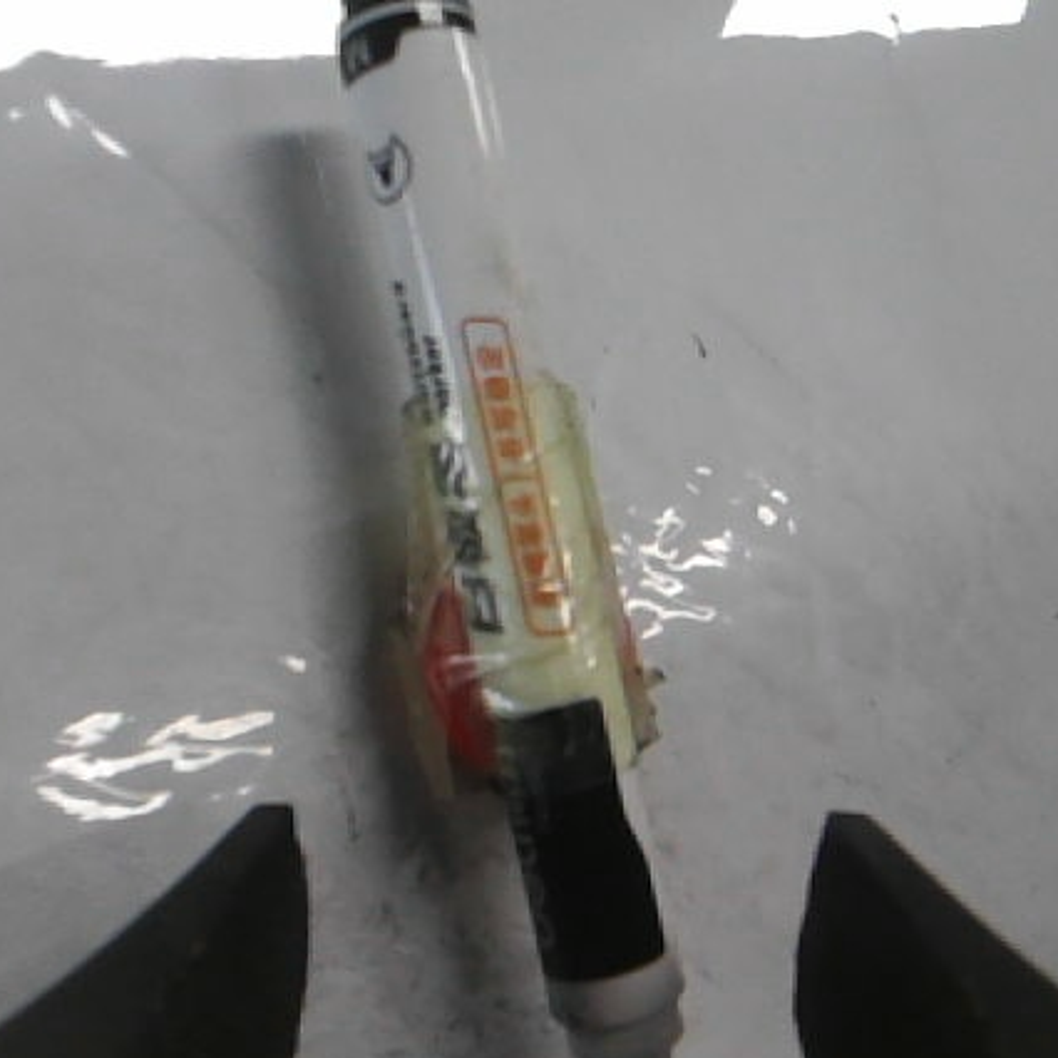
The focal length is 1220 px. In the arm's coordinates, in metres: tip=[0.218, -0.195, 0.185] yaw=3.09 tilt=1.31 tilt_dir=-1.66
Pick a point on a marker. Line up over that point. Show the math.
Marker: at (522, 639)
Going straight down, the gripper lands at: (537, 973)
Offset right in the image ≈ -0.006 m
Offset up in the image ≈ 0.021 m
Image right, in the arm's axes = (cos(yaw), sin(yaw)) = (cos(3.09), sin(3.09)) = (-0.999, 0.052)
Image up, in the arm's axes = (-sin(yaw), cos(yaw)) = (-0.052, -0.999)
Move = offset right × image right + offset up × image up = -0.006 × (-0.999, 0.052) + 0.021 × (-0.052, -0.999) = (0.005, -0.021) m
Target = tip + move = (0.218, -0.195) + (0.005, -0.021) = (0.223, -0.216) m
Distance to move = √(0.005² + (-0.021)²) = 0.022 m
Lined up already (within 0.02 m)? 0.022 ≥ 0.02, so no
